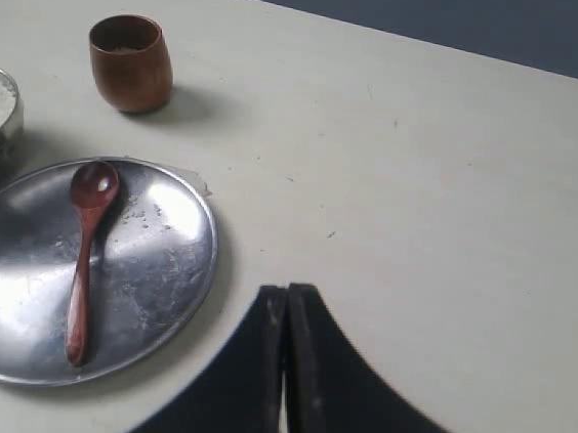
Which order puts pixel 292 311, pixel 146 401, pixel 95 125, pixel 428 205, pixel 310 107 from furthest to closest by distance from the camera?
1. pixel 310 107
2. pixel 95 125
3. pixel 428 205
4. pixel 146 401
5. pixel 292 311

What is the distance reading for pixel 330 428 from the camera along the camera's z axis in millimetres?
65

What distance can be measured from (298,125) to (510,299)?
25.5 centimetres

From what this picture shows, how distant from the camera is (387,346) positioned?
367 millimetres

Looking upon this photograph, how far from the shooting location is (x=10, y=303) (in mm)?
366

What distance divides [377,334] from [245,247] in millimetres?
124

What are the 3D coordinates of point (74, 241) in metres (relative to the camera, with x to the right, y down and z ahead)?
(-0.169, 0.019, 0.404)

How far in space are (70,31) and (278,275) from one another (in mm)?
420

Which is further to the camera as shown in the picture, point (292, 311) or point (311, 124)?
point (311, 124)

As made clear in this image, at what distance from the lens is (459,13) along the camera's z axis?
673 mm

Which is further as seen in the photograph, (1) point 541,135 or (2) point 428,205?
(1) point 541,135

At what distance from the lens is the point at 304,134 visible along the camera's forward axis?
0.51 m

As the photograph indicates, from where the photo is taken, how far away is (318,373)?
8.1cm

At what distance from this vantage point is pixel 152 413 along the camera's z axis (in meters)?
0.33

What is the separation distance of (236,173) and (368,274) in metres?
0.15

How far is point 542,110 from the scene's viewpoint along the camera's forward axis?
0.56 m

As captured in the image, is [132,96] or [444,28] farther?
[444,28]

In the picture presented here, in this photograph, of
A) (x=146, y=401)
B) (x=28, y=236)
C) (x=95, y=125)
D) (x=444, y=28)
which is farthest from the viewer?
(x=444, y=28)

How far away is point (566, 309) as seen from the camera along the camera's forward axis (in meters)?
0.40

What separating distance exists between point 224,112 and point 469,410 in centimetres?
35.0

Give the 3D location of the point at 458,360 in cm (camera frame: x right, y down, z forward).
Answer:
(11.9, 10.1, 36.4)

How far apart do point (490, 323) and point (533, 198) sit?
15.0 cm

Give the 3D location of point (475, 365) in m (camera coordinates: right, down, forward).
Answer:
(0.130, 0.104, 0.362)
